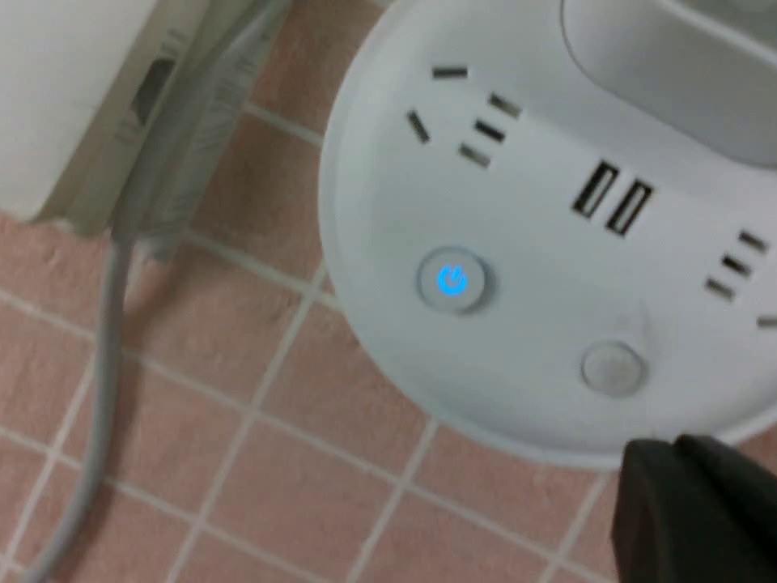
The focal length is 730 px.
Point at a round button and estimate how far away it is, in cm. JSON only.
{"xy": [453, 278], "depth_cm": 16.7}
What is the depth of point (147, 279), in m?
0.207
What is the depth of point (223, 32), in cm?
18.5
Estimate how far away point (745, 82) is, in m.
0.115
